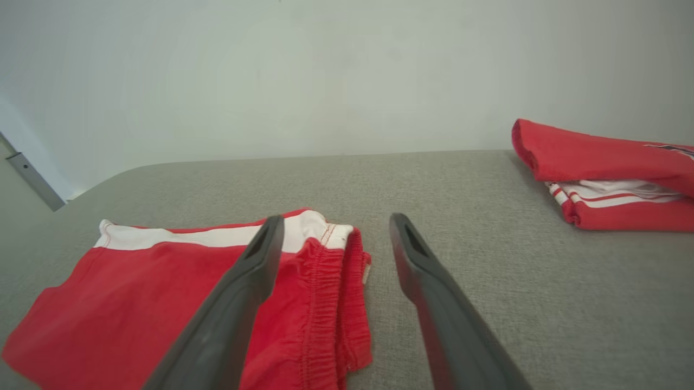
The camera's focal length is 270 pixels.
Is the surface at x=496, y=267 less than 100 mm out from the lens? nope
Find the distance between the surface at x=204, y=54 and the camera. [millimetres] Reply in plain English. 518 mm.
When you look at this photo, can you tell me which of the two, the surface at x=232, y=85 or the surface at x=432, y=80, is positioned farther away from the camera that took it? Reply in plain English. That would be the surface at x=232, y=85.
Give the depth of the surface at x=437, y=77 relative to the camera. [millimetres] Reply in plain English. Roughly 454 mm from the viewpoint.
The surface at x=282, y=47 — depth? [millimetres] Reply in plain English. Roughly 479 mm from the viewpoint.
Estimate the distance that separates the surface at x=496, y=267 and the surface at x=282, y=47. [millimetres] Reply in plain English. Just about 483 mm.
